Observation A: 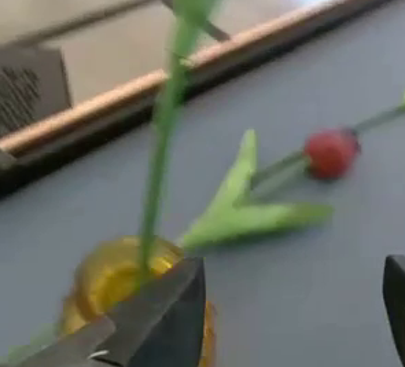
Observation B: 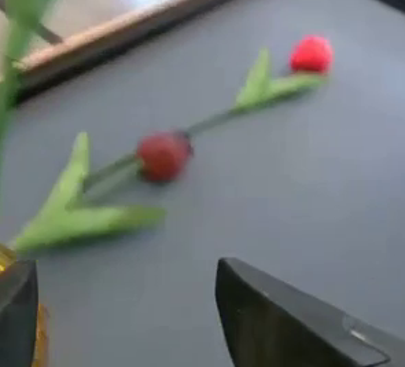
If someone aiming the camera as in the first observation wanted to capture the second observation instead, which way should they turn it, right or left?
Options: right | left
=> right
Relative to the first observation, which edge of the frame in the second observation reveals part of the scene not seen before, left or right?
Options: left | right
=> right
